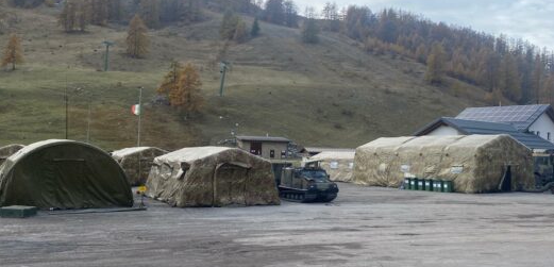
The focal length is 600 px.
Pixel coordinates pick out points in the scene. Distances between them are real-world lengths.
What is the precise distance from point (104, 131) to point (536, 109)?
5180 cm

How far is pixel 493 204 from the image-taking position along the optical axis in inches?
1200

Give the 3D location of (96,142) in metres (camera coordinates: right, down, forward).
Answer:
(-22.15, 1.04, 73.66)

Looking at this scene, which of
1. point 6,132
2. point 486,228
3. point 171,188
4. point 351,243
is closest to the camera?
point 351,243

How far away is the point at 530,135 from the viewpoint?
59.8m

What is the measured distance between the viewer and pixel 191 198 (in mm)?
25300

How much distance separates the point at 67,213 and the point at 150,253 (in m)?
9.02

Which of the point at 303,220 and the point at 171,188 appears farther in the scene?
the point at 171,188

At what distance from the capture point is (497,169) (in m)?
39.9

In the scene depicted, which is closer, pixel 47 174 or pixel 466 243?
pixel 466 243

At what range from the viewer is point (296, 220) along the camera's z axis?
21.6 m

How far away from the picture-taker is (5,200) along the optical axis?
860 inches

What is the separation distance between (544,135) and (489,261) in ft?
181

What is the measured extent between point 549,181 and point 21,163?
35.7 m

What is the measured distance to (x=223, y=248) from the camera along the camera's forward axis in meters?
15.2

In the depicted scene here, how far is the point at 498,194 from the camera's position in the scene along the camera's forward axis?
38.6 meters

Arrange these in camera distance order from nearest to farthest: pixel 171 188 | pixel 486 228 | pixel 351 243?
pixel 351 243 < pixel 486 228 < pixel 171 188

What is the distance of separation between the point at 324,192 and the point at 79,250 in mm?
16690

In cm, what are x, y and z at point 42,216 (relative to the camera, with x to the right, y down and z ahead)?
(-814, 287, 2081)

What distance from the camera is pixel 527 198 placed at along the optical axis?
3509 centimetres

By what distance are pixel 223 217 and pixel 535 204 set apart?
56.7 feet

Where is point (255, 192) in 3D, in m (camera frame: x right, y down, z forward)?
(-0.95, 2.60, 26.83)

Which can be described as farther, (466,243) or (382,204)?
(382,204)
